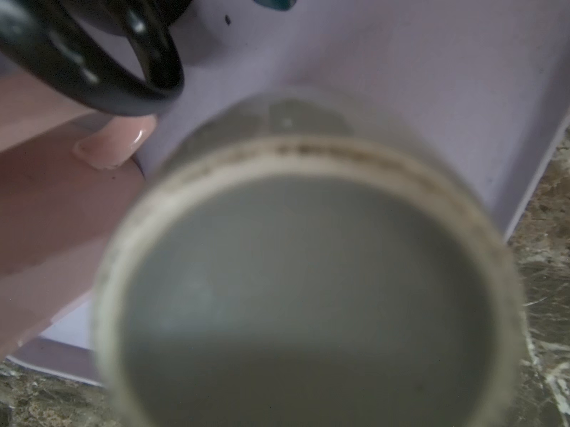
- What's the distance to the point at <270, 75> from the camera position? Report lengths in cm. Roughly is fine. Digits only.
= 11
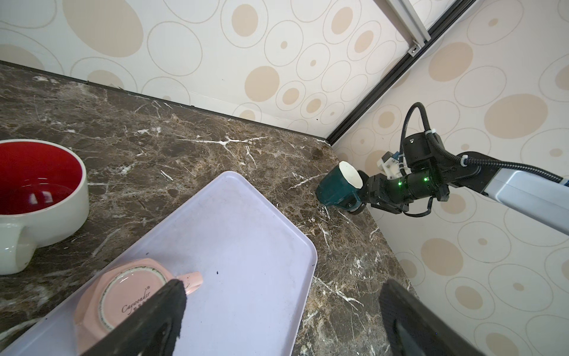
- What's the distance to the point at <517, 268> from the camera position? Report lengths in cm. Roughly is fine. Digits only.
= 50
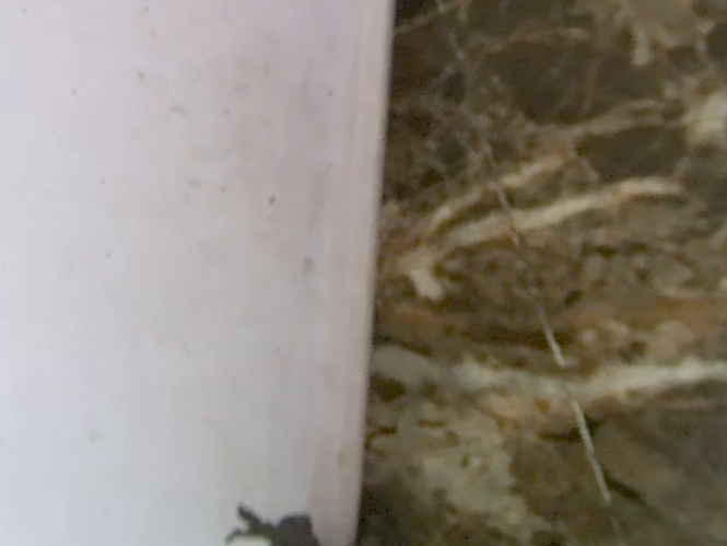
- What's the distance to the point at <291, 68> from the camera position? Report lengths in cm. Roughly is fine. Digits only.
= 9
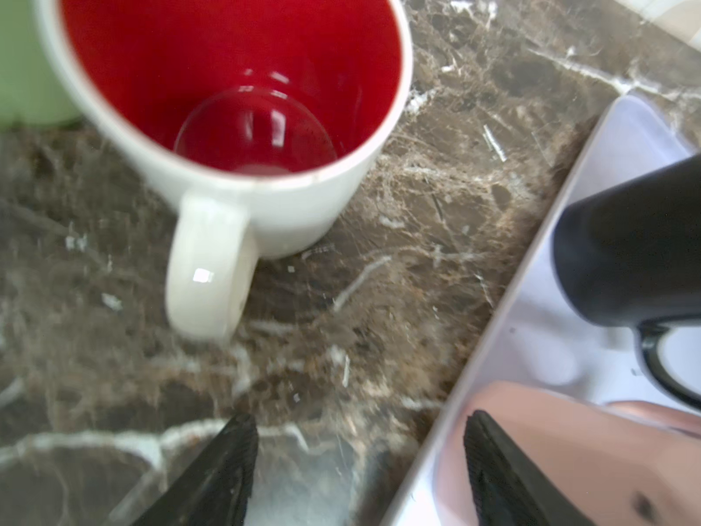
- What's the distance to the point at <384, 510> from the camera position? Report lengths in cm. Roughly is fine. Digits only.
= 14
